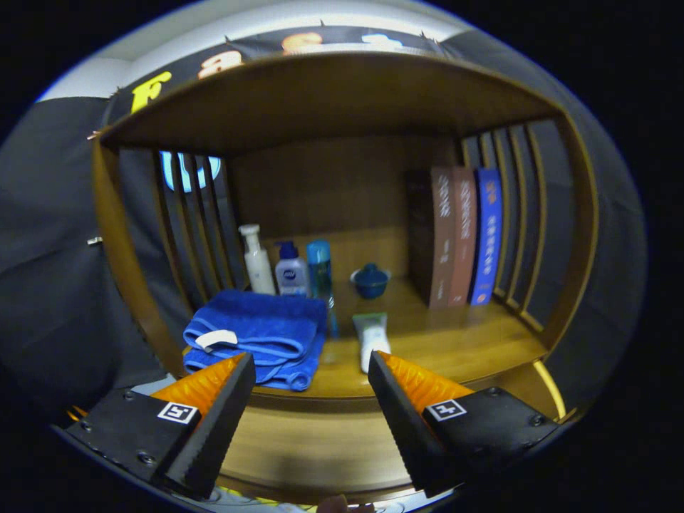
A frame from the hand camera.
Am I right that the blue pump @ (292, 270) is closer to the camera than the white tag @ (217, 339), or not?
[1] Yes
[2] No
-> 2
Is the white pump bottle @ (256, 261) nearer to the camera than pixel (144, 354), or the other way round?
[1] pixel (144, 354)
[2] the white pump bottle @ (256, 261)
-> 2
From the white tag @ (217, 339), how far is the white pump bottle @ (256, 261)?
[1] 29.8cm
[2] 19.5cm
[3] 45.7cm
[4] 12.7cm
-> 2
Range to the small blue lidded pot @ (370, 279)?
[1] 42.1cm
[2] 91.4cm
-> 1
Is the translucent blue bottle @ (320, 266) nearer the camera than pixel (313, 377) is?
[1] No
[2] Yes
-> 1
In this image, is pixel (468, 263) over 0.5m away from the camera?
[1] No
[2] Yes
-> 1
